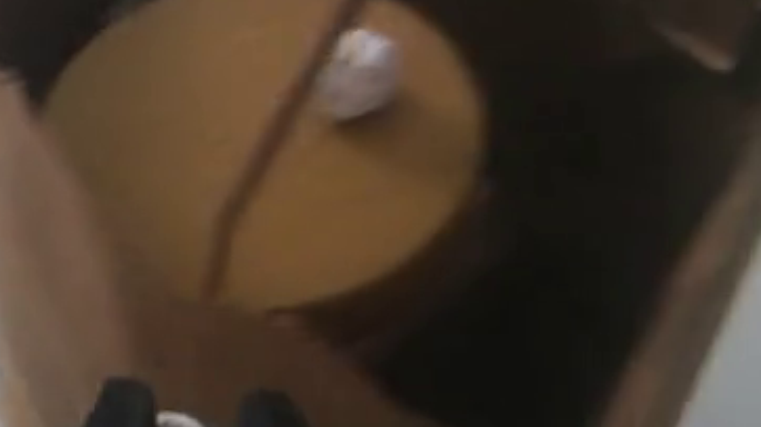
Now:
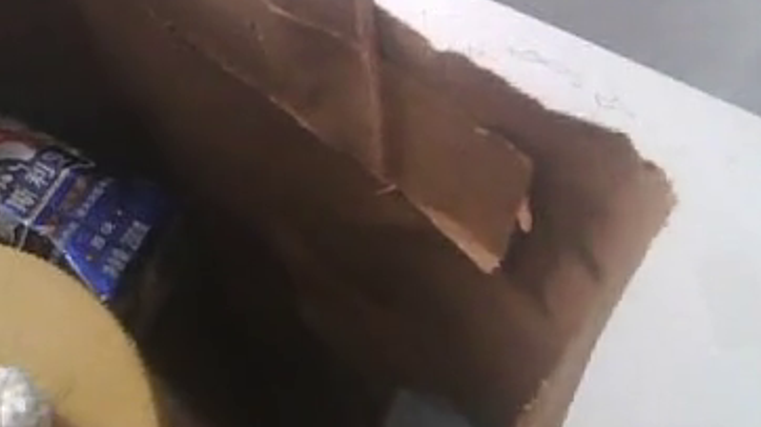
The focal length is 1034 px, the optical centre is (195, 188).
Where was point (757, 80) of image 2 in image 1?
out of view
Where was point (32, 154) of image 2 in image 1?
hidden
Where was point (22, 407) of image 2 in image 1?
[371, 54]
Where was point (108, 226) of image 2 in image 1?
hidden
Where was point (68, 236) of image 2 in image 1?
hidden
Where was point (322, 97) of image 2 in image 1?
out of view
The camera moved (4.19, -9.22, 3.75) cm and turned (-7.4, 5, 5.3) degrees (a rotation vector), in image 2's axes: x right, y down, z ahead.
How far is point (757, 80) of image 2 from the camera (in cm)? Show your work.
In image 1: out of view, so can't triangulate
Depth: about 64.2 cm
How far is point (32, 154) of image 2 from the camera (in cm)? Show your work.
In image 1: hidden, so can't triangulate
Depth: about 30.6 cm
